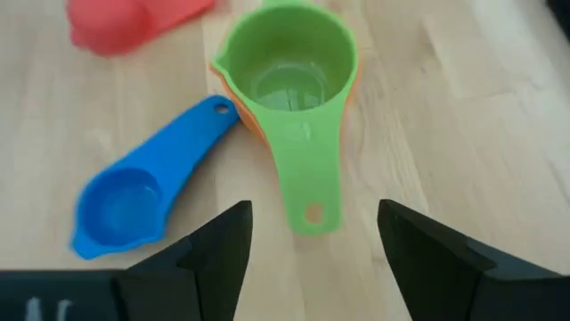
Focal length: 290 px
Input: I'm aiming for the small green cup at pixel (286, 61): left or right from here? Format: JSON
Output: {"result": "left"}
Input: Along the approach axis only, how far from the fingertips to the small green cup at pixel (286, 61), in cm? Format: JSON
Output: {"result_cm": 12.6}
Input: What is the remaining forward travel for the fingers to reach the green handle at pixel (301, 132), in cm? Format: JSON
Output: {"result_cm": 5.2}
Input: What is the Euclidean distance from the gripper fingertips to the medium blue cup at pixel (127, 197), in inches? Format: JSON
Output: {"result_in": 5.5}
